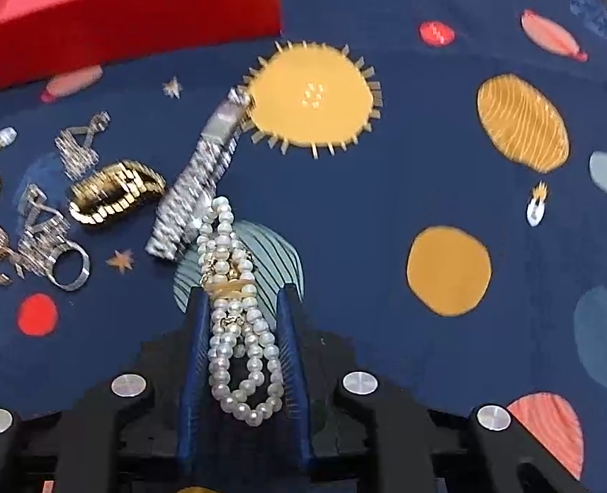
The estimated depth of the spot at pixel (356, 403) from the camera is 8 centimetres.
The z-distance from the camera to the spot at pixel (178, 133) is 20 centimetres.
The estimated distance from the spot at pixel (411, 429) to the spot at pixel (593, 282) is 14 centimetres.
